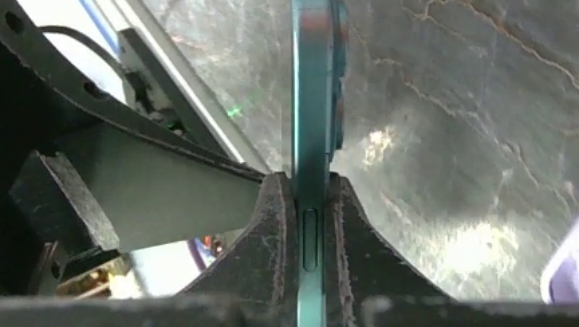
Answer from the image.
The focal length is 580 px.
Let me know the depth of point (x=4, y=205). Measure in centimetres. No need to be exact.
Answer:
Point (x=4, y=205) lies at roughly 19 centimetres from the camera.
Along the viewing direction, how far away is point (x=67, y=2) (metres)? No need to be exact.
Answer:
In this image, the depth of point (x=67, y=2) is roughly 0.53 metres.
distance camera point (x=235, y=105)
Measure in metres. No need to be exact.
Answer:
Seen from the camera, point (x=235, y=105) lies at a depth of 0.32 metres.
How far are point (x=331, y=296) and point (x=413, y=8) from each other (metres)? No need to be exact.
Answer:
Straight-line distance, point (x=331, y=296) to point (x=413, y=8): 0.12 metres.
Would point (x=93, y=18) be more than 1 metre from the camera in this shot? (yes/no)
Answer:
no
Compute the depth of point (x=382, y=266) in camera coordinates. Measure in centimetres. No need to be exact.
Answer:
From the viewpoint of this photo, point (x=382, y=266) is 9 centimetres away.
